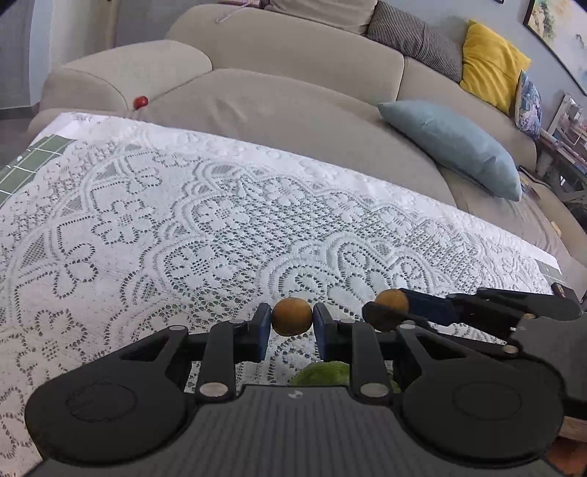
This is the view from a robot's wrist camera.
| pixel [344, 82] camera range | 92 centimetres |
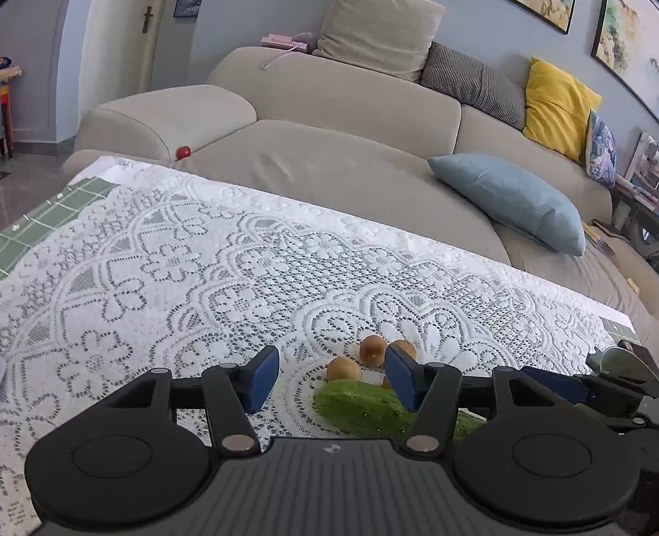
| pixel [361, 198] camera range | 55 centimetres |
